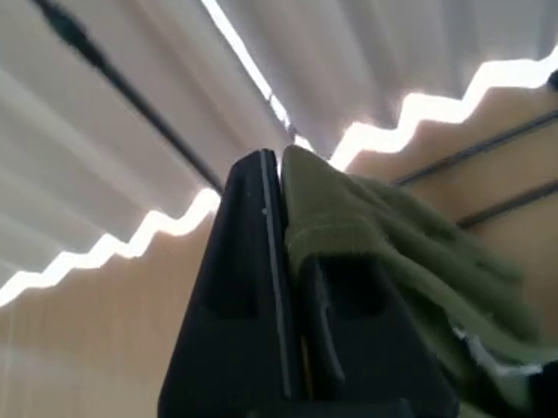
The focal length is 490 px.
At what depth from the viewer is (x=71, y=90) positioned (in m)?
0.998

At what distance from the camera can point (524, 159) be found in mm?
1175

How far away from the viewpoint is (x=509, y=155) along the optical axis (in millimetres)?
1194

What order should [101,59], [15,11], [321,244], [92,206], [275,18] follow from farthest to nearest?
1. [92,206]
2. [275,18]
3. [15,11]
4. [101,59]
5. [321,244]

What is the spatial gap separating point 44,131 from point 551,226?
3.748ft

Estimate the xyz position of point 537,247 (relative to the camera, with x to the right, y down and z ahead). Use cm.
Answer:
(54.0, 8.0, 108.3)

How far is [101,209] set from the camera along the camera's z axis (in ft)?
4.516

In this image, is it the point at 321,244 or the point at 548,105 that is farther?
the point at 548,105

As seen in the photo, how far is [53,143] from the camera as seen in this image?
44.95 inches

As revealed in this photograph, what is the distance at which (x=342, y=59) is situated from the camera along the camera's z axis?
1091 mm

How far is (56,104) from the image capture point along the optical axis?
1.006 m

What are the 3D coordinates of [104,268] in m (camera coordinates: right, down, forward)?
(-0.556, 0.189, 1.530)

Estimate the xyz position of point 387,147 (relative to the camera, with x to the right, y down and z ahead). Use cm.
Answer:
(28.4, -16.5, 132.6)

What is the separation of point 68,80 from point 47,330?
2.945 ft

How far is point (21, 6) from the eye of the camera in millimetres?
818

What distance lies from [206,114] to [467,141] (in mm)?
646

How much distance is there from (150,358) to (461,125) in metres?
1.021

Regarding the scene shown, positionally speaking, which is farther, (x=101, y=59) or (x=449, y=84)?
(x=449, y=84)

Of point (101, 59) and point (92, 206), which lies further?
point (92, 206)

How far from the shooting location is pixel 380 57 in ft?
3.686

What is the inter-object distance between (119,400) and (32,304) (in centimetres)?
51.4

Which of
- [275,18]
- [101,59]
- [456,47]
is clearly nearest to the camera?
[101,59]

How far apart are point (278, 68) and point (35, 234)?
876 millimetres
